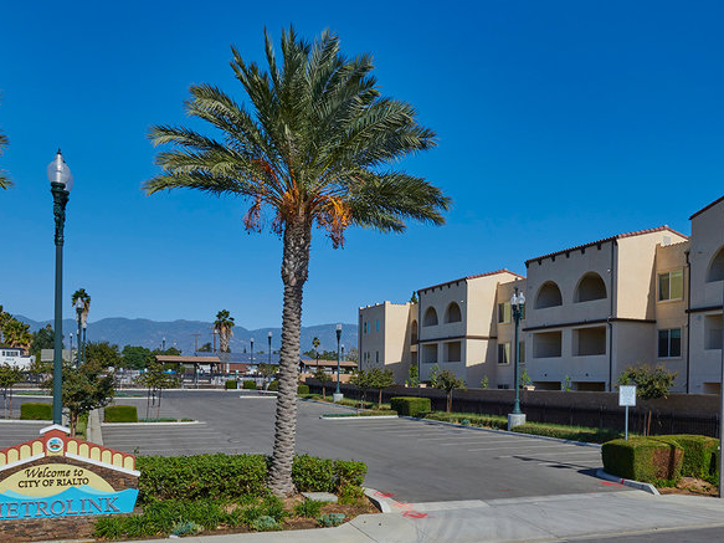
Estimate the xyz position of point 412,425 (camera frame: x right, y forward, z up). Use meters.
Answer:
(2.69, 44.52, -7.94)

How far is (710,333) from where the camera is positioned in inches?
1433

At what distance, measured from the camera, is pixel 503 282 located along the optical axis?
6017 cm

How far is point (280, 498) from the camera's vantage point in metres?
17.9

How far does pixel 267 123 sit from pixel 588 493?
39.3 ft

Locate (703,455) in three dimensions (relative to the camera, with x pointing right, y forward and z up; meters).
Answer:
(9.49, 22.97, -5.14)

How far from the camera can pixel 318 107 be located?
18585 mm

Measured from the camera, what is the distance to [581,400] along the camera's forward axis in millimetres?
40418

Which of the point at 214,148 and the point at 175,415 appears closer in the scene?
the point at 214,148

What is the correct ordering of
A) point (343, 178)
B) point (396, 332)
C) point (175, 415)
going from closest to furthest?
point (343, 178) < point (175, 415) < point (396, 332)

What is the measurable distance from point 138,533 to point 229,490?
2.67 metres

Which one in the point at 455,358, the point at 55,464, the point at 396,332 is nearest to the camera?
the point at 55,464

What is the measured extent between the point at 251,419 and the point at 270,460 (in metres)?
31.4

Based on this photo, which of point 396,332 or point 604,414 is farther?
point 396,332

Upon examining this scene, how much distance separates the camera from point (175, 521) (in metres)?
15.8

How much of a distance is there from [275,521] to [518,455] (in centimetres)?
1507

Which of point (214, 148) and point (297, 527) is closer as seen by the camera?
point (297, 527)

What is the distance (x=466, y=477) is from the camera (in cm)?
2380

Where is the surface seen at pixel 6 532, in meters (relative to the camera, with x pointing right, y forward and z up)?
(-5.90, 15.55, -4.37)

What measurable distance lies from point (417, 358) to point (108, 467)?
186ft

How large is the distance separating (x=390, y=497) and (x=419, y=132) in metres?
8.50

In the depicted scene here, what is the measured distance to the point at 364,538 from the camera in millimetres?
15294

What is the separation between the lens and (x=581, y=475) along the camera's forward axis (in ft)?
79.7
